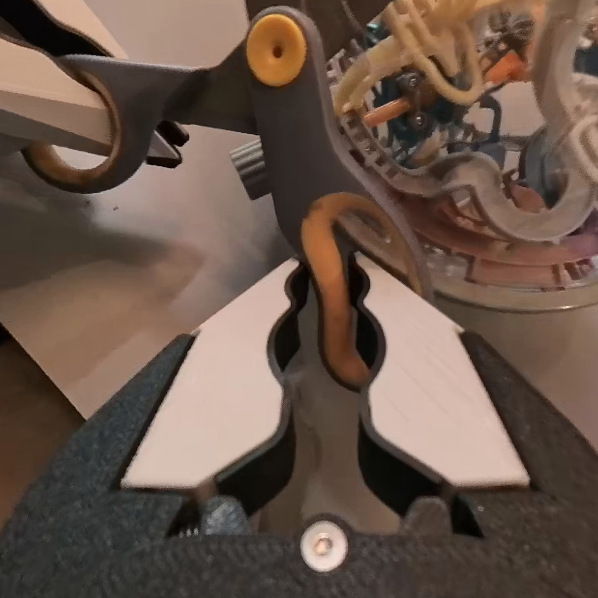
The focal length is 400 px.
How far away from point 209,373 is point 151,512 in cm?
2.9

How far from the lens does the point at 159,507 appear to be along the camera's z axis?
0.063 m

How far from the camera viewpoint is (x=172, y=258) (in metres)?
0.185

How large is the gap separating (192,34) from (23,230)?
0.161 m

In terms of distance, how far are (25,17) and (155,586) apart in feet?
0.528

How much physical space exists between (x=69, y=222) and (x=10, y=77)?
70 mm

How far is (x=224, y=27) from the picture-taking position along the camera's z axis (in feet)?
0.854

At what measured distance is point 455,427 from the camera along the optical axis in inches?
2.78

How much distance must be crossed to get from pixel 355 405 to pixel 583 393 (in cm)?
15.2

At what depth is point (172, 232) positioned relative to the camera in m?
0.191

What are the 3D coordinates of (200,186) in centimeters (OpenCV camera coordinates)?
(-4.8, -5.7, 20.5)

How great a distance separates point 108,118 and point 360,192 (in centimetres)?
8.9

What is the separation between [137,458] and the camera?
0.232 feet

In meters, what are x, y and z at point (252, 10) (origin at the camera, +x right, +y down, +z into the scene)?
(-0.012, -0.076, 0.105)

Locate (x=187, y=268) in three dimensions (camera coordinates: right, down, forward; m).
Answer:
(-0.049, -0.014, 0.185)

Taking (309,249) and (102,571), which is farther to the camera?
(309,249)

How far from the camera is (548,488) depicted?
2.36 inches

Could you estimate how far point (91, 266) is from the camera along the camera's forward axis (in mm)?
173

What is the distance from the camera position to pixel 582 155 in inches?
4.05
